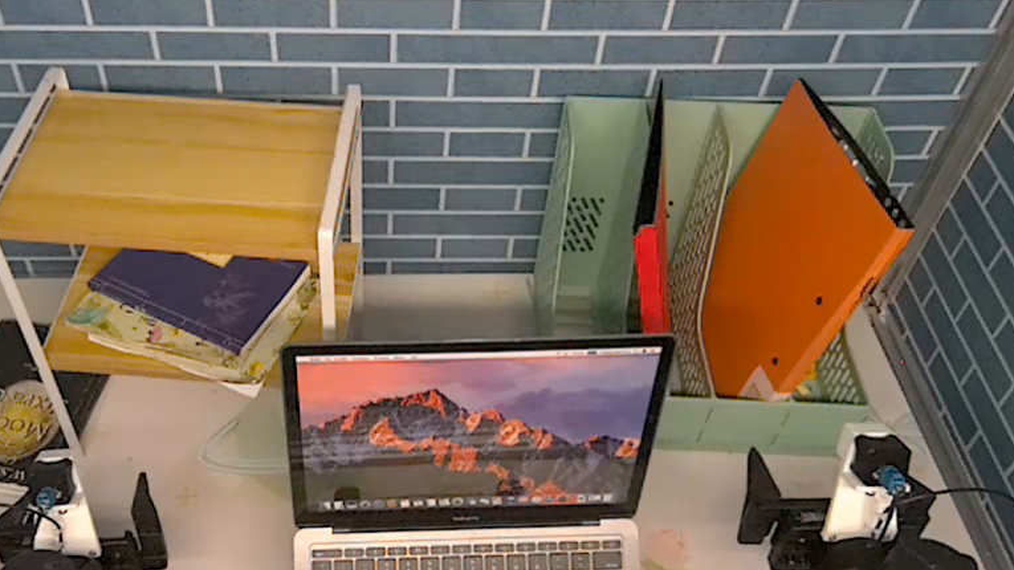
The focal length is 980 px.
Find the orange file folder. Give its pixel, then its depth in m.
(810, 218), 0.851 m
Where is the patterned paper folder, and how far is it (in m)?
(711, 171), 1.060 m
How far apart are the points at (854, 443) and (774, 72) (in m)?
0.502
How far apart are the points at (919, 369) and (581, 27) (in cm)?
62.1
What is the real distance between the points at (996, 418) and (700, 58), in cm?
50.6
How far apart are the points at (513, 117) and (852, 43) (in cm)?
35.7
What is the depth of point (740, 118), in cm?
104.0
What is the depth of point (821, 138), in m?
0.934
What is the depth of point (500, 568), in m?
0.865
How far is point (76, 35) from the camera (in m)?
1.008
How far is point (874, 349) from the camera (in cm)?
118.9
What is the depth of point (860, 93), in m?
1.065
